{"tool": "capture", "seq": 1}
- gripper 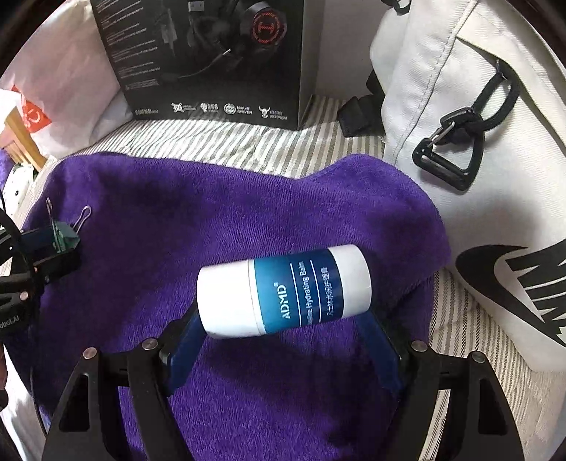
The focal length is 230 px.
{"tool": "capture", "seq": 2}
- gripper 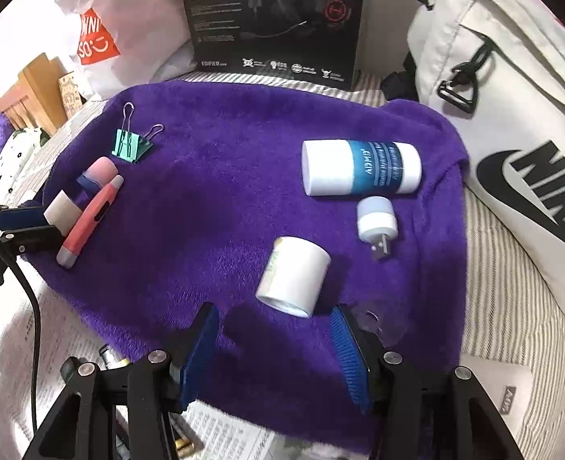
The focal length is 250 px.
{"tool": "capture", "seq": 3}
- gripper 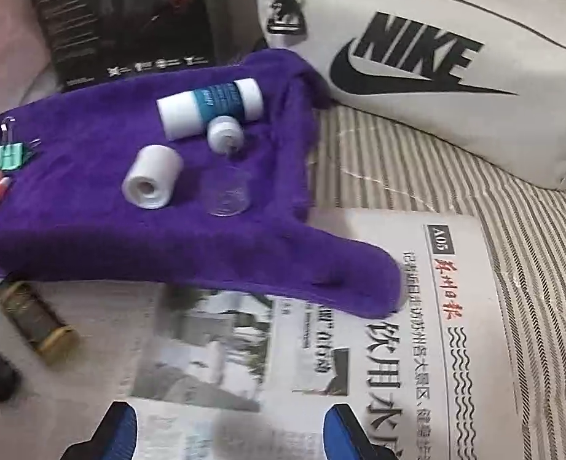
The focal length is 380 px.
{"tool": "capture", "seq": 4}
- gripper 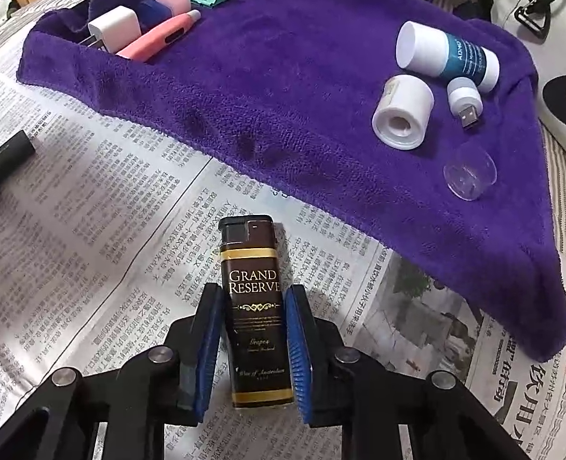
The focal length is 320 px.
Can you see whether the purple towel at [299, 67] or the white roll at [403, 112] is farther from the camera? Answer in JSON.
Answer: {"estimate": "purple towel"}
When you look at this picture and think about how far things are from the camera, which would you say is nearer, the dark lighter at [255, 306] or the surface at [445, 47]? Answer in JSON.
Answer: {"estimate": "dark lighter at [255, 306]"}
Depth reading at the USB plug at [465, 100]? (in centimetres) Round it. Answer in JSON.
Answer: {"estimate_cm": 17}
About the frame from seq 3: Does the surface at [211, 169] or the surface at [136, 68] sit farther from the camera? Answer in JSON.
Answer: {"estimate": "surface at [136, 68]"}
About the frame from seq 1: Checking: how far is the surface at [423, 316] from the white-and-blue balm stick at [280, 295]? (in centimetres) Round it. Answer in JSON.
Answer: {"estimate_cm": 7}
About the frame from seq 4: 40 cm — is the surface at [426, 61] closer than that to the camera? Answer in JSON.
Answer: {"estimate": true}
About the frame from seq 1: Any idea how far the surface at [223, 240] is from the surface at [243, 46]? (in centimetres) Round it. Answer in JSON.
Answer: {"estimate_cm": 15}
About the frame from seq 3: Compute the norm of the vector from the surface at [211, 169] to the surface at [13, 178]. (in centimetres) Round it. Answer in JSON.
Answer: {"estimate_cm": 20}
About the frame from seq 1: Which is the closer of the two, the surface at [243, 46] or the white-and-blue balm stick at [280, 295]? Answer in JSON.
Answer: {"estimate": "white-and-blue balm stick at [280, 295]"}
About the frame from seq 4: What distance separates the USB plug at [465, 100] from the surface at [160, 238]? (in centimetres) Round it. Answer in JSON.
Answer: {"estimate_cm": 19}
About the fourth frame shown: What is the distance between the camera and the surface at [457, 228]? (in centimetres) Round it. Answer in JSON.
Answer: {"estimate_cm": 11}
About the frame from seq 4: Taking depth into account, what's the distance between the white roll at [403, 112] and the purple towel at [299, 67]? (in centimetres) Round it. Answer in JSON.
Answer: {"estimate_cm": 8}
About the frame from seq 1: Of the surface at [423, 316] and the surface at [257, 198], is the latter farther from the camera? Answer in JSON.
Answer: {"estimate": true}
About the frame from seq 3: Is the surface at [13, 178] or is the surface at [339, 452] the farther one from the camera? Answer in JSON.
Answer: {"estimate": "surface at [13, 178]"}
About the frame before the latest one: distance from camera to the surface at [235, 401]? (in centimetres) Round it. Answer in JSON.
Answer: {"estimate_cm": 14}
